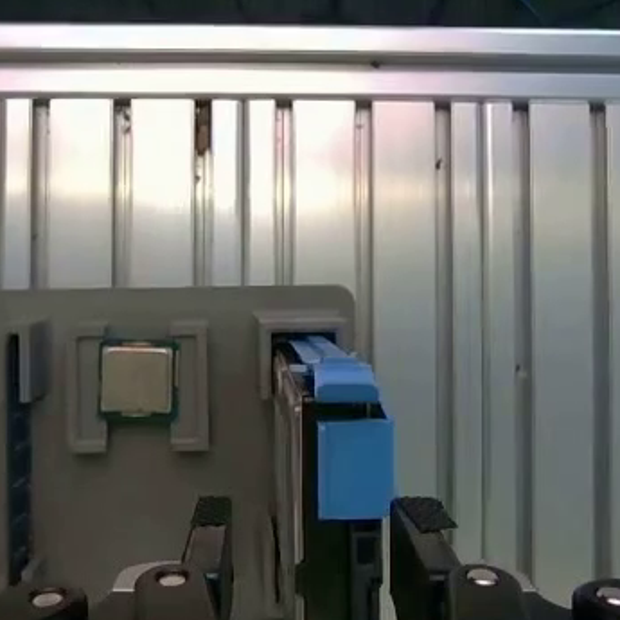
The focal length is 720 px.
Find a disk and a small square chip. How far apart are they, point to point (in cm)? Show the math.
Disk: at (347, 451), depth ≈ 19.0 cm
Small square chip: at (139, 380), depth ≈ 32.5 cm
Gap across the image ≈ 8.0 cm
Depth gap = 32.5 − 19.0 = 13.5 cm
Distance = √(gap across the image² + depth gap²) = √(8.0² + 13.5²) = 15.7 cm
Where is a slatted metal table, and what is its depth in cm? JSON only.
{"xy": [561, 351], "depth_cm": 35.4}
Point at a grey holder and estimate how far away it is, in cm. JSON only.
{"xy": [236, 351], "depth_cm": 33.9}
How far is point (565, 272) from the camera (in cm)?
35.5
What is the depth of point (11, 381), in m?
0.315
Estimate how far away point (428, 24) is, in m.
1.209
